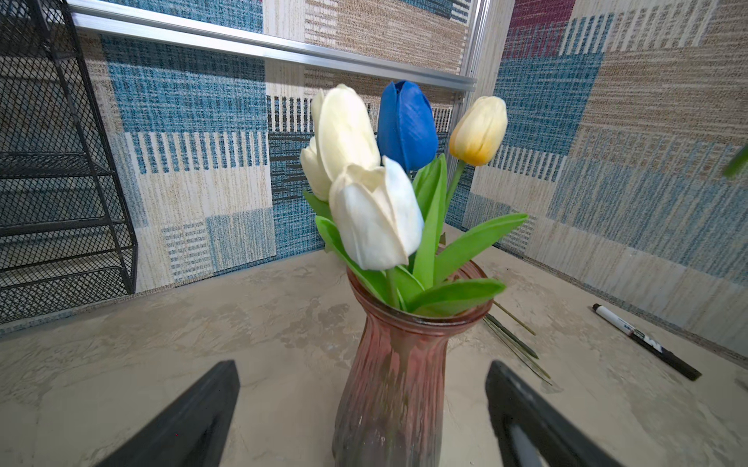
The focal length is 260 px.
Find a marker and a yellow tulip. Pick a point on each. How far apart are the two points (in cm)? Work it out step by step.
Marker: pixel (645, 341), depth ≈ 43.1 cm
Yellow tulip: pixel (476, 137), depth ≈ 17.6 cm
Gap across the image ≈ 45.6 cm
Depth gap = 43.1 − 17.6 = 25.5 cm
Distance = √(gap across the image² + depth gap²) = √(45.6² + 25.5²) = 52.2 cm
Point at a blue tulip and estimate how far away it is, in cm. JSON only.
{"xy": [406, 133], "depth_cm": 12.9}
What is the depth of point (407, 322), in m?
0.143
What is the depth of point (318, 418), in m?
0.295
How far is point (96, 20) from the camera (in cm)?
30.1
